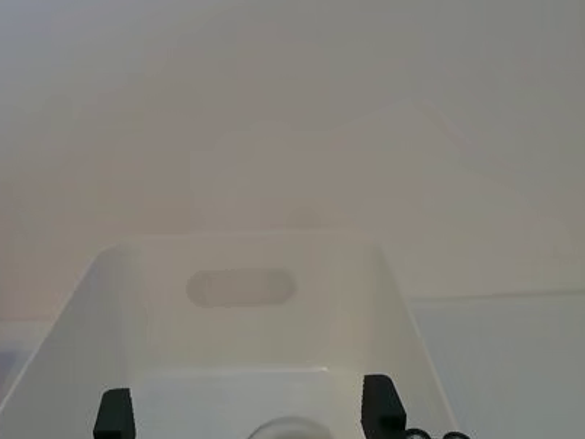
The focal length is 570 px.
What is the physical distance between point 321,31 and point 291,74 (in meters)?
0.038

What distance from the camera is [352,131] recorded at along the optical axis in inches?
18.11

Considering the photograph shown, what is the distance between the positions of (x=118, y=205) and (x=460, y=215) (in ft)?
0.954

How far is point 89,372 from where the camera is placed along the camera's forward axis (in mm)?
343

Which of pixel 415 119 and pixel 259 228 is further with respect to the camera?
pixel 259 228

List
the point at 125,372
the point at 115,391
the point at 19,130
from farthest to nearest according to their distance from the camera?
the point at 19,130
the point at 125,372
the point at 115,391

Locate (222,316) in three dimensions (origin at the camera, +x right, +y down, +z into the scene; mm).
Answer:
(-53, 72, 424)

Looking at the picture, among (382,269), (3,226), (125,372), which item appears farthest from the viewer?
(3,226)

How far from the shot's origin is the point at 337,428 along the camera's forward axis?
14.77 inches

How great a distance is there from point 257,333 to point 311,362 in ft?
0.149

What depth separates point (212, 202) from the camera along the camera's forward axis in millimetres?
479

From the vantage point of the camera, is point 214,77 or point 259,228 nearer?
point 214,77

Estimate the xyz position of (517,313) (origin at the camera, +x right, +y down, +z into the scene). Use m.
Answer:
(0.190, 0.080, 0.507)

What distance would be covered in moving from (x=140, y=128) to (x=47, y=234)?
132 mm

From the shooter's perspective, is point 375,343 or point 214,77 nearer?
point 375,343

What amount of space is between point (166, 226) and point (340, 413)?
0.699 feet

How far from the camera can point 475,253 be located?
518mm

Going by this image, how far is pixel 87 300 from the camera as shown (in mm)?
352

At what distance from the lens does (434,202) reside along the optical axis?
0.492m

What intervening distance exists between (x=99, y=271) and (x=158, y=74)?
0.519ft

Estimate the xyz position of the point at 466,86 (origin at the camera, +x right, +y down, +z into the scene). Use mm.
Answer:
(131, -101, 450)

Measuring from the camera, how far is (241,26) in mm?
419

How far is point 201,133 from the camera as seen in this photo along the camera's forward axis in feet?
1.483
